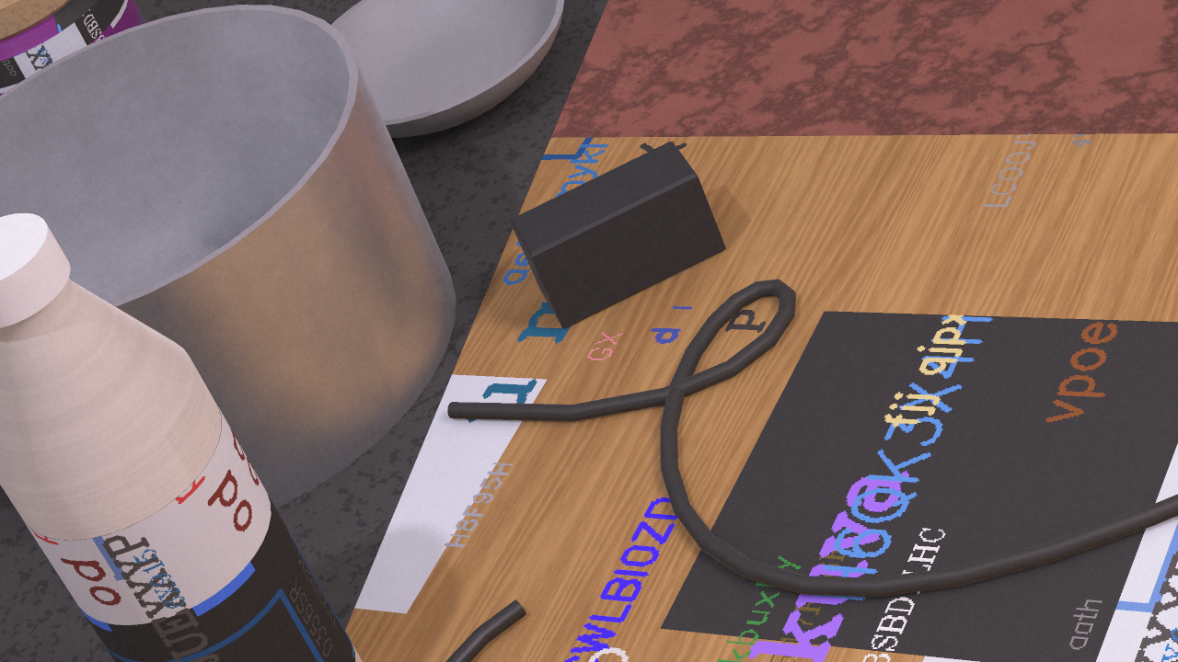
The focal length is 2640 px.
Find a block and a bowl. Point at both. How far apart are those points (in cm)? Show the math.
Block: pixel (618, 233), depth ≈ 85.8 cm
Bowl: pixel (446, 55), depth ≈ 102.6 cm
Gap across the image ≈ 10.0 cm
Depth gap = 102.6 − 85.8 = 16.8 cm
Straight-line distance = √(gap across the image² + depth gap²) = √(10.0² + 16.8²) = 19.6 cm
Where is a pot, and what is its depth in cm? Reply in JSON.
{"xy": [202, 167], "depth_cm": 96.1}
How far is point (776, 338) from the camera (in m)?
0.826
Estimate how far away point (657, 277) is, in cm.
87.2
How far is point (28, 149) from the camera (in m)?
0.933
